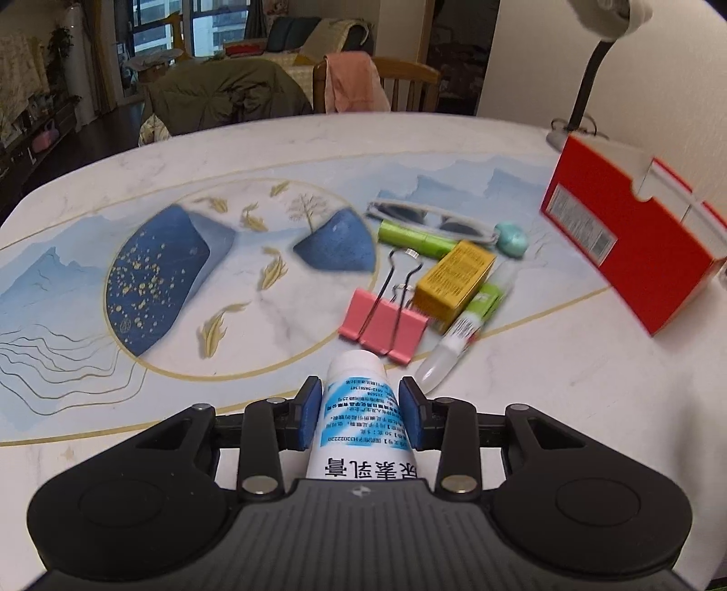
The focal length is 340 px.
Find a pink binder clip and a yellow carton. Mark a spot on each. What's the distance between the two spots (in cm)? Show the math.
Pink binder clip: at (390, 329), depth ≈ 21.5 cm
Yellow carton: at (453, 282), depth ≈ 22.7 cm
Offset in the image plane ≈ 5.4 cm
Depth offset = 22.7 − 21.5 = 1.2 cm
Straight-line distance = √(offset in the image plane² + depth offset²) = √(5.4² + 1.2²) = 5.5 cm
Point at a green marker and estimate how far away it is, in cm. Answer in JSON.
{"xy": [430, 245], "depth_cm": 28.1}
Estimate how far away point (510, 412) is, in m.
0.092
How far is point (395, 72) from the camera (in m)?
0.975
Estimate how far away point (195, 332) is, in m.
0.220
